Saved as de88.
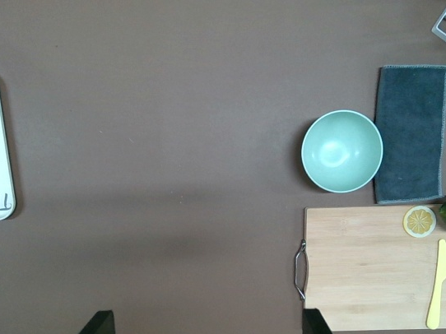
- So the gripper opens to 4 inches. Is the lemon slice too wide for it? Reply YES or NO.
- NO.
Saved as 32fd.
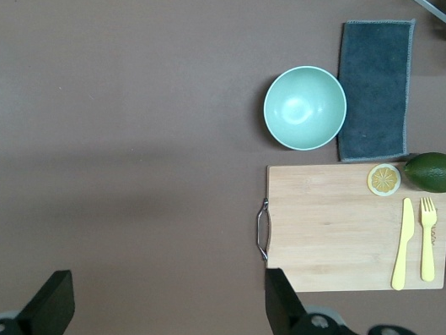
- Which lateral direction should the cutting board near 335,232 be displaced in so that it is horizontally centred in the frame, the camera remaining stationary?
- Left.
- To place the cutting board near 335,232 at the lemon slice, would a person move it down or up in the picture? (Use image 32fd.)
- Up.
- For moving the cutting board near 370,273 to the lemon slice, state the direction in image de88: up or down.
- Up.
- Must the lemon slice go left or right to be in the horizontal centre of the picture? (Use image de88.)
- Left.
